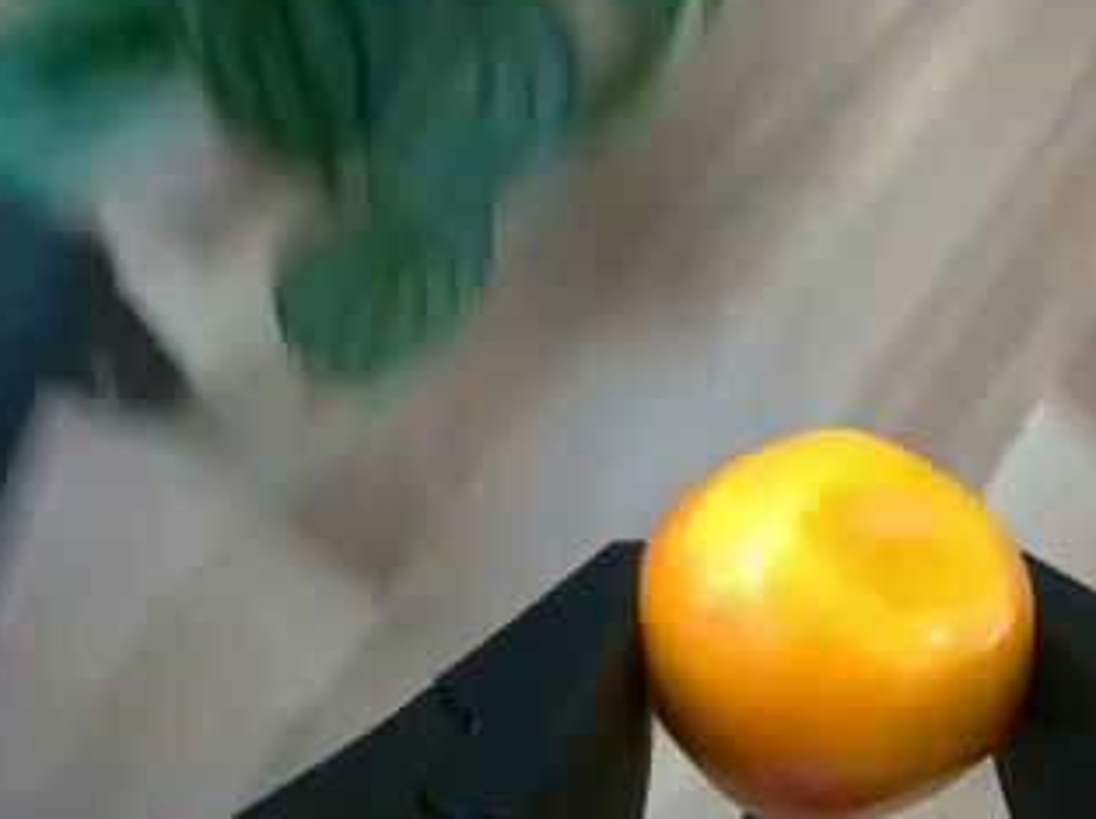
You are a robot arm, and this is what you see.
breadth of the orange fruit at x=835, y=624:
3.2 cm.
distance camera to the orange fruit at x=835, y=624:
8.5 cm.
